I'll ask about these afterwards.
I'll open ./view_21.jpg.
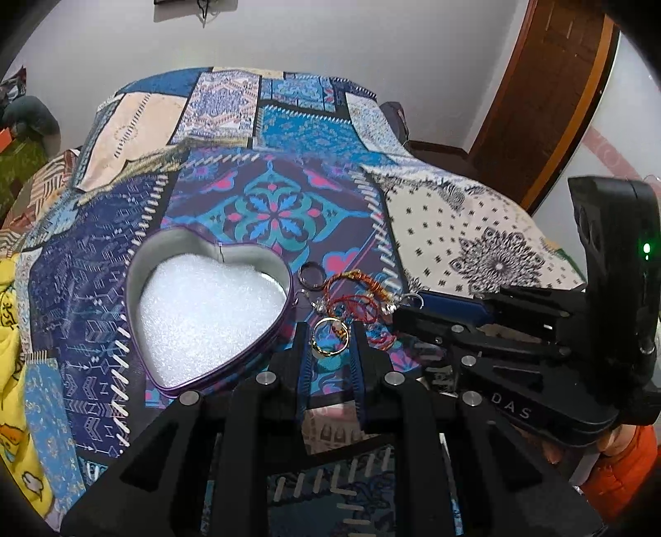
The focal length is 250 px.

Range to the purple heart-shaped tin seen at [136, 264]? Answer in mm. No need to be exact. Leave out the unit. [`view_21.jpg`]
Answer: 118
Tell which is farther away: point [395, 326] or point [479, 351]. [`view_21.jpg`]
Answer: point [395, 326]
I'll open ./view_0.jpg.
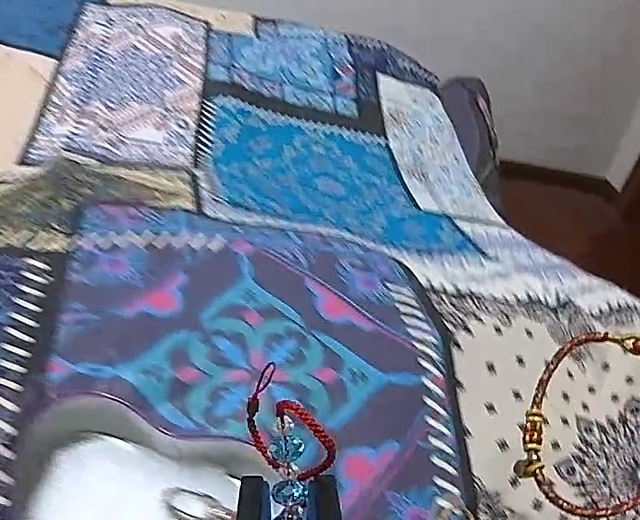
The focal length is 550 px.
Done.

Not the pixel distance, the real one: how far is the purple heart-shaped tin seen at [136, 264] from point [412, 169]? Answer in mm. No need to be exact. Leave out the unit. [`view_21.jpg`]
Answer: 354
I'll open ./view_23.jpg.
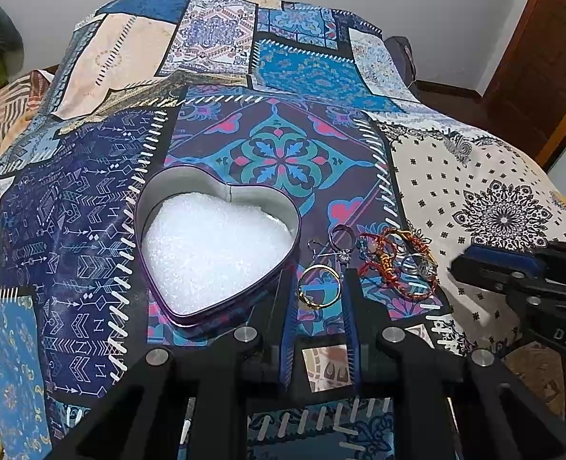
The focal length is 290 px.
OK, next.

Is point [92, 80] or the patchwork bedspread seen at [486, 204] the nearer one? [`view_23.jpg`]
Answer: patchwork bedspread seen at [486, 204]
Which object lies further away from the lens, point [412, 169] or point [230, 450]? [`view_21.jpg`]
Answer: point [412, 169]
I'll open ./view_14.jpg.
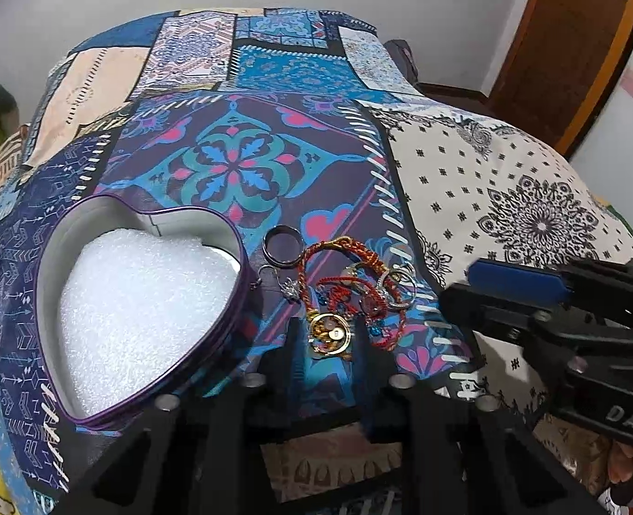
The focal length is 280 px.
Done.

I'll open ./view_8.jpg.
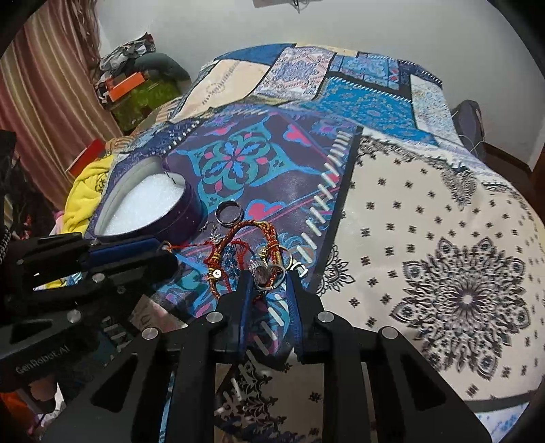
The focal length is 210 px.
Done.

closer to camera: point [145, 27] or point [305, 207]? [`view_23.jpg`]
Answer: point [305, 207]
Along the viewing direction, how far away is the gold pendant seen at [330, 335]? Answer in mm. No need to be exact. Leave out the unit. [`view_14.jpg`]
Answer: 126
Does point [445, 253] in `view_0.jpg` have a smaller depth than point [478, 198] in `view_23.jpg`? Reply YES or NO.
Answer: NO
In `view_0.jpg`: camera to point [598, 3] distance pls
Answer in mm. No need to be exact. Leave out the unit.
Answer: 1537
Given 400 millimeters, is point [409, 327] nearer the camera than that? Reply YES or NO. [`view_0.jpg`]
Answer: YES
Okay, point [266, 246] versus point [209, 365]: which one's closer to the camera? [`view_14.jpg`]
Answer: point [209, 365]
